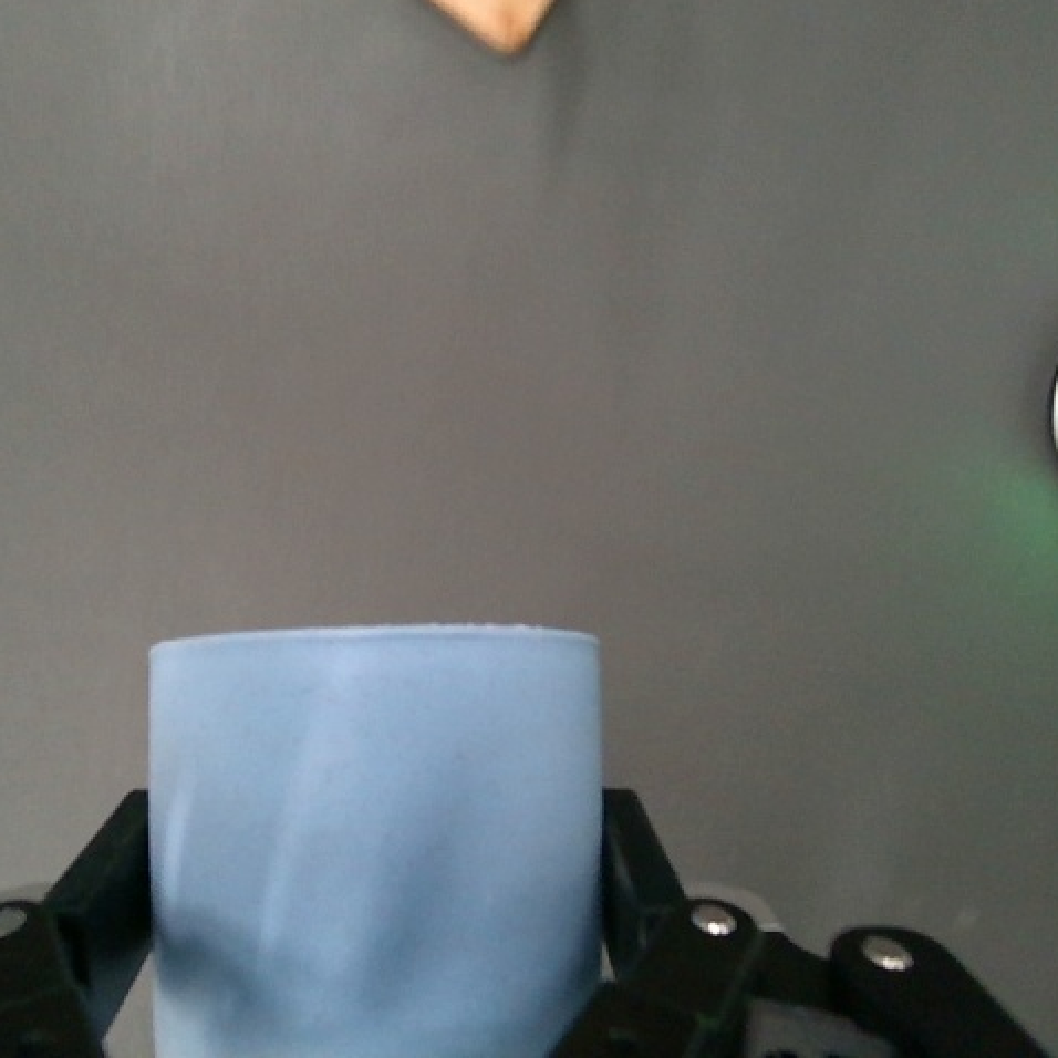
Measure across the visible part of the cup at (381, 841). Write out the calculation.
Real span ≈ 6.6 cm
Opposite edges: (151, 841), (598, 841)
Span in pixels = 598 − 151 = 447 px
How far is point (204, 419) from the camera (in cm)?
50.4
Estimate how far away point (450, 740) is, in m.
0.109
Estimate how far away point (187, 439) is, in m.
0.506
